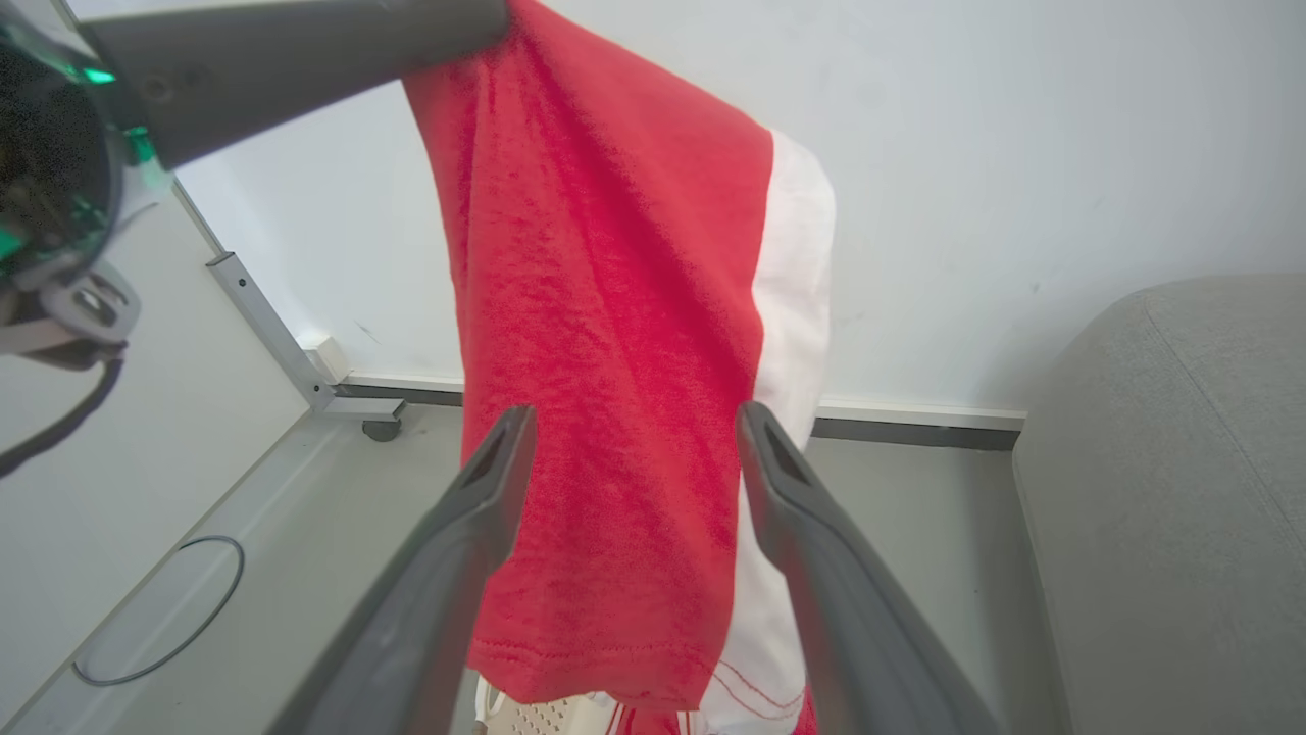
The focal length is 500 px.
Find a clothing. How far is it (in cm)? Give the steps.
Location: (612, 305)
Edge pixels: (463, 367), (823, 367)
Size in the image = 823 - 463 = 360 px
Real size: about 12.0 cm
Distance from the camera = focal length * real size / size in the image = 500 * 12.0 / 360 = 16.7 cm
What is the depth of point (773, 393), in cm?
16.2
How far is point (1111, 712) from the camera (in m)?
0.30
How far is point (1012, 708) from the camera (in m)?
0.45
